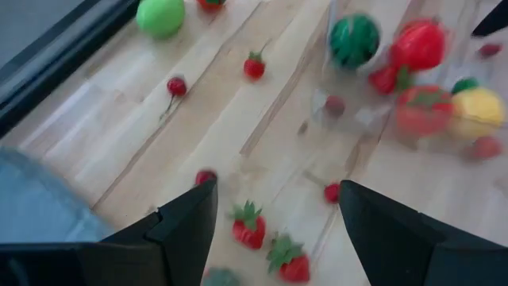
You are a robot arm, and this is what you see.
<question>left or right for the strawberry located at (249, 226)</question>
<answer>left</answer>
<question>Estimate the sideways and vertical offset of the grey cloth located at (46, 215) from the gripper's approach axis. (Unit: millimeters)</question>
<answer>209 left, then 90 down</answer>
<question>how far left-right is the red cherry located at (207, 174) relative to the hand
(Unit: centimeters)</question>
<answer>6 left</answer>
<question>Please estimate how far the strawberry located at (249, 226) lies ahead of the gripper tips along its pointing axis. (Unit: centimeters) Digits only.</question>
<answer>10</answer>
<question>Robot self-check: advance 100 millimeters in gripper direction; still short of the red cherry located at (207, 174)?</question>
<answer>yes</answer>
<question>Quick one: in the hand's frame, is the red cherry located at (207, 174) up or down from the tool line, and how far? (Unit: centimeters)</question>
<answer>6 down</answer>
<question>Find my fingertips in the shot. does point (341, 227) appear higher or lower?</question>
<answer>lower</answer>
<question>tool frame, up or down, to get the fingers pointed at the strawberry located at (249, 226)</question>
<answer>down</answer>
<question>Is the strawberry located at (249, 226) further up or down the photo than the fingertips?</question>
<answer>down</answer>
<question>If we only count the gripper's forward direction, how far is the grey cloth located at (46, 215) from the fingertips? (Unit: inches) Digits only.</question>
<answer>4</answer>
